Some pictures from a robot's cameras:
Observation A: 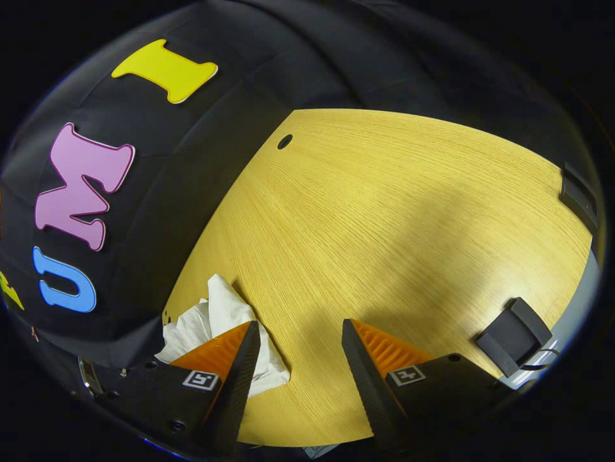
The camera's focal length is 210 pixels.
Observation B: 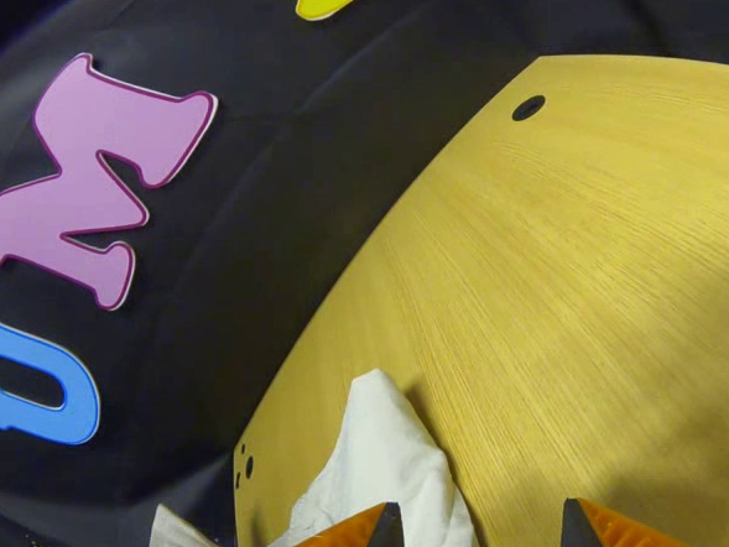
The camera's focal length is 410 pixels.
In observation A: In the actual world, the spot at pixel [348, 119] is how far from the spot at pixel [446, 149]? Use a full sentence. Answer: distance from the spot at pixel [348, 119] to the spot at pixel [446, 149] is roughly 0.234m
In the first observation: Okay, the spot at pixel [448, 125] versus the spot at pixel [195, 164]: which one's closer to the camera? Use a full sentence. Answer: Looking at the spot at pixel [448, 125] and the spot at pixel [195, 164], the camera sits closer to the spot at pixel [448, 125].
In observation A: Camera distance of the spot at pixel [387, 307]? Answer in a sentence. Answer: The distance between the camera and the spot at pixel [387, 307] comes out to 0.175m.
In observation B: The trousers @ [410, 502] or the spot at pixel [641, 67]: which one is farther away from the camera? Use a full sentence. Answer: Comparing how far the trousers @ [410, 502] and the spot at pixel [641, 67] are from the camera, the farther is the spot at pixel [641, 67].
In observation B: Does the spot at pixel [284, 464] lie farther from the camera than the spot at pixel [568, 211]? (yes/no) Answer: yes
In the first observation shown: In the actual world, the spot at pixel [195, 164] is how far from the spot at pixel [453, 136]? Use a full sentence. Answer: distance from the spot at pixel [195, 164] to the spot at pixel [453, 136] is roughly 0.582m
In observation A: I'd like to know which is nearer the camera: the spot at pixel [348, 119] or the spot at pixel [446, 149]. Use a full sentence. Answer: Comparing the spot at pixel [348, 119] and the spot at pixel [446, 149], the smaller distance from the camera belongs to the spot at pixel [446, 149].
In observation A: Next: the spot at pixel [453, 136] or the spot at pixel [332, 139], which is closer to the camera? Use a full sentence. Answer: Of the two, the spot at pixel [453, 136] and the spot at pixel [332, 139], the one nearest the camera is the spot at pixel [453, 136].
